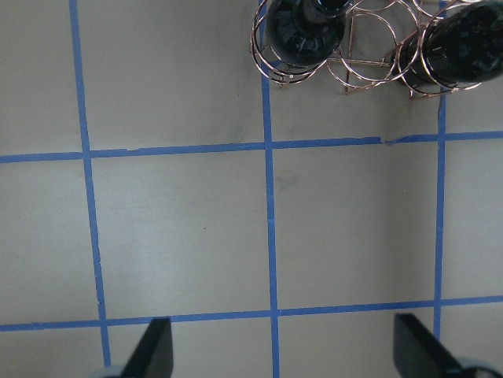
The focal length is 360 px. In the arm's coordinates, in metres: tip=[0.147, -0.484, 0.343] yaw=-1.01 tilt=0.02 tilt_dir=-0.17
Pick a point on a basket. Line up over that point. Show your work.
Basket: pixel (361, 47)
Going straight down, the gripper lands at: (258, 212)
Offset right in the picture ≈ 0.138 m
Offset up in the picture ≈ 0.218 m
Picture right, in the arm's axes = (cos(yaw), sin(yaw)) = (cos(-1.01), sin(-1.01)) = (0.532, -0.847)
Picture up, in the arm's axes = (-sin(yaw), cos(yaw)) = (0.847, 0.532)
Move = offset right × picture right + offset up × picture up = 0.138 × (0.532, -0.847) + 0.218 × (0.847, 0.532) = (0.258, -0.001) m
New position = tip + move = (0.147, -0.484) + (0.258, -0.001) = (0.405, -0.485) m
Distance to move = √(0.258² + (-0.001)²) = 0.258 m
Lined up before moving (within 0.02 m)? 0.258 ≥ 0.02, so no
